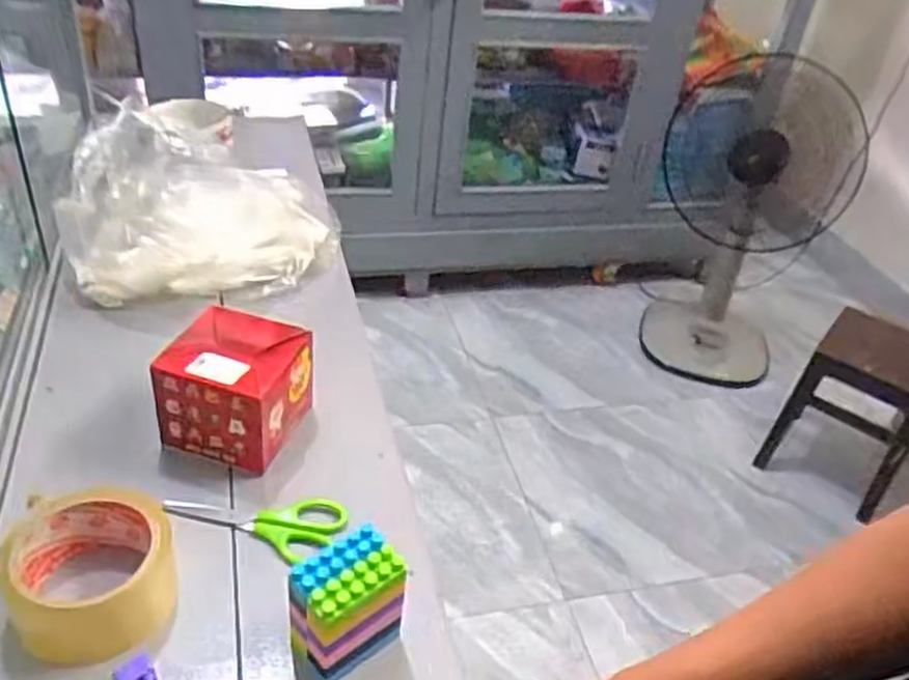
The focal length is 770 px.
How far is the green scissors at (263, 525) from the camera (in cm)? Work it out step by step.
Edge pixels: (167, 513), (348, 511)
Physical size across the view ≈ 13.0 cm
Size in the image = √((348 - 167)² + (513 - 511)²) = 181 px
Distance = focal length × physical size / size in the image = 770 × 13.0 / 181 = 55.3 cm
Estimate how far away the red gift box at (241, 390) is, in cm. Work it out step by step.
Edge pixels: (232, 308), (232, 468)
Physical size across the view ≈ 12.6 cm
Size in the image = 468 - 308 = 160 px
Distance = focal length × physical size / size in the image = 770 × 12.6 / 160 = 60.6 cm
